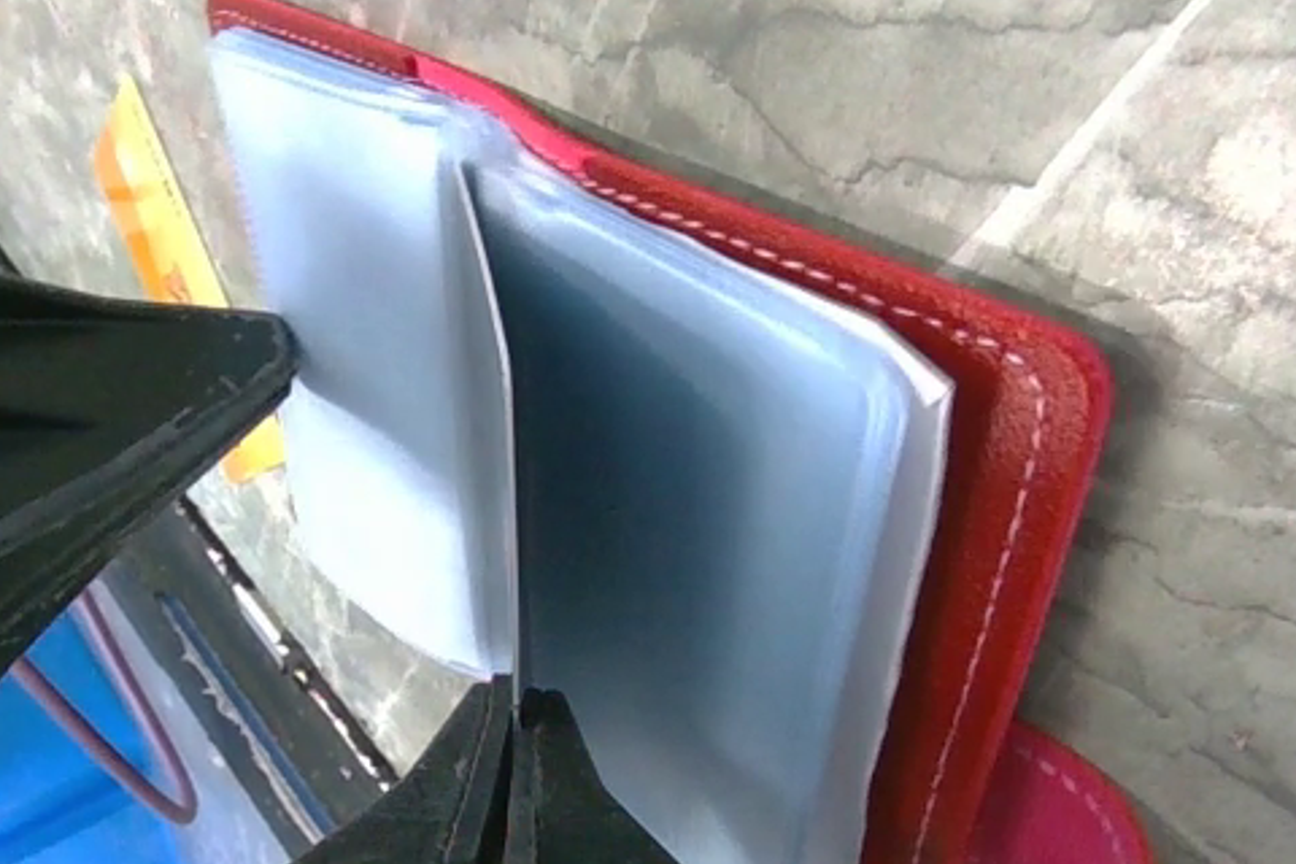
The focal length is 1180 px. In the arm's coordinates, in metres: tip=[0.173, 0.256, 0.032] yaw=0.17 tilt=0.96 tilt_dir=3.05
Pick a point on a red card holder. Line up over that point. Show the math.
Red card holder: at (992, 800)
Going straight down, the gripper lands at: (609, 665)
Error right in the image: about 0.052 m
Error up in the image: about 0.015 m (measured parallel to the ground, though from here the point appears below the landing spot)
Image right, in the arm's axes = (cos(yaw), sin(yaw)) = (cos(0.17), sin(0.17)) = (0.986, 0.169)
Image up, in the arm's axes = (-sin(yaw), cos(yaw)) = (-0.169, 0.986)
Move = error right * image right + error up * image up = 0.052 * (0.986, 0.169) + 0.015 * (-0.169, 0.986) = (0.049, 0.024) m
Target = tip + move = (0.173, 0.256) + (0.049, 0.024) = (0.222, 0.280) m
Distance to move = sqrt(0.049^2 + 0.024^2) = 0.055 m
Already lined up (within 0.02 m)? 0.055 >= 0.02, so no
